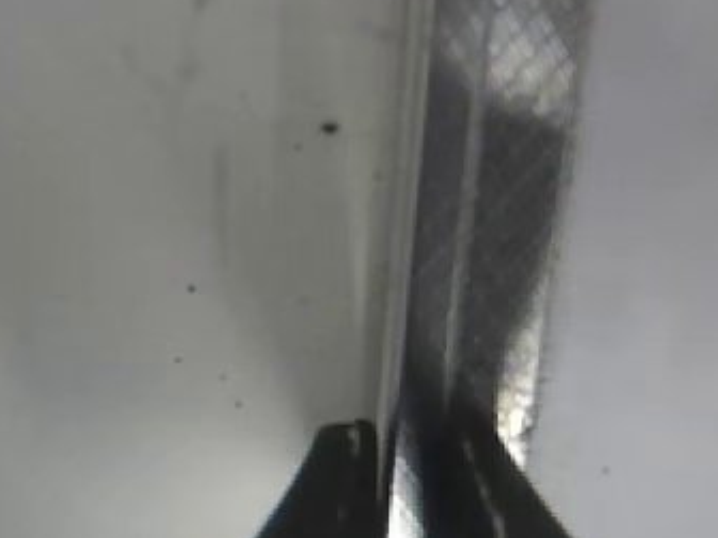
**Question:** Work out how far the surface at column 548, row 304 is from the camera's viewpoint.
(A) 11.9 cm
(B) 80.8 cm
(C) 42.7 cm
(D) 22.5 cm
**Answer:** (A)

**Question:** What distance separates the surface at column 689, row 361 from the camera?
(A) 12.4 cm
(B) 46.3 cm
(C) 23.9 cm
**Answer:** (A)

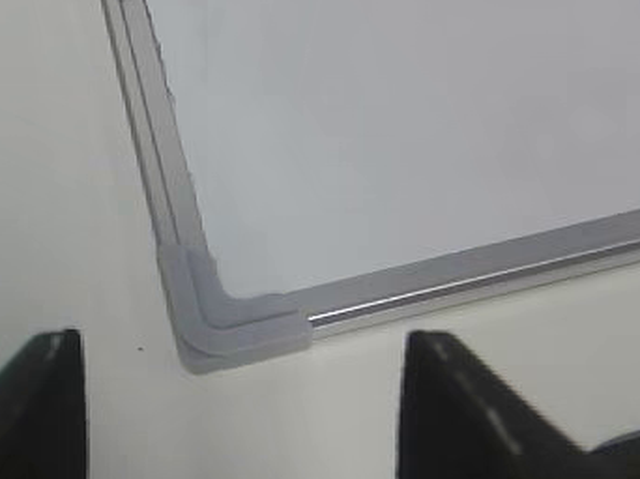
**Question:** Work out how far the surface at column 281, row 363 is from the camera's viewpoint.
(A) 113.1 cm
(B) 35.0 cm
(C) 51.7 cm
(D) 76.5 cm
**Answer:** (B)

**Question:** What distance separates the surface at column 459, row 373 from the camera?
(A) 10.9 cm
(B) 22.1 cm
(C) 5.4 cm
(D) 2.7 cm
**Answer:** (A)

